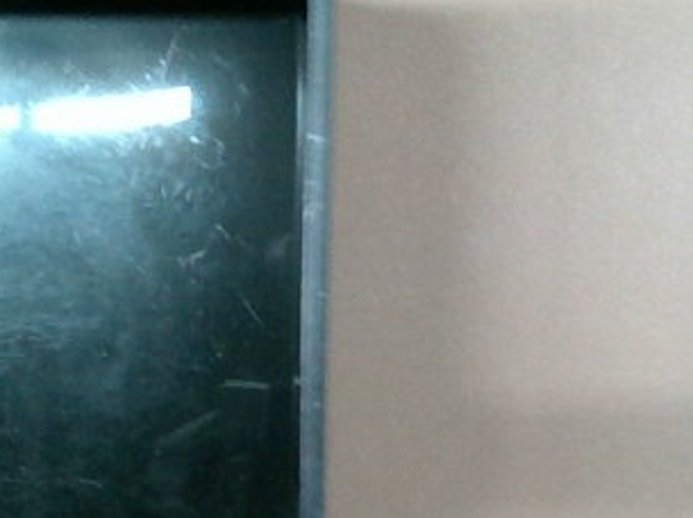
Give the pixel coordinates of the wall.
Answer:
[307,230]

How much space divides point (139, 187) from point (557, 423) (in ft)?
0.453

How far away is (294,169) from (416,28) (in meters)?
0.052

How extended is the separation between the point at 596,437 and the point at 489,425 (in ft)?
0.101

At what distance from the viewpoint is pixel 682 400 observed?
0.814 feet

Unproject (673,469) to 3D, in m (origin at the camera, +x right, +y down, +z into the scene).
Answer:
(0.095, 0.061, 0.248)

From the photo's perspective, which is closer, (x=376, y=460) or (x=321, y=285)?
(x=321, y=285)

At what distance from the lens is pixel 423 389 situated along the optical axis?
252 millimetres

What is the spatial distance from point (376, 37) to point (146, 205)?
8.1 centimetres

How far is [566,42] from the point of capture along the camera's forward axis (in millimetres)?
250

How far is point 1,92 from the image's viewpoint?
25.7cm

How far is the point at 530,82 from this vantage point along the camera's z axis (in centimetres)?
25.0

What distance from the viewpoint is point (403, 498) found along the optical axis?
0.252 m

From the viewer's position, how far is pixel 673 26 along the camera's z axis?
0.248m

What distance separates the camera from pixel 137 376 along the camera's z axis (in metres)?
0.255

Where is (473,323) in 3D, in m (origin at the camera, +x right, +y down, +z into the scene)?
(0.037, 0.019, 0.251)

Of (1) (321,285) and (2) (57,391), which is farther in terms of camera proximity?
(2) (57,391)
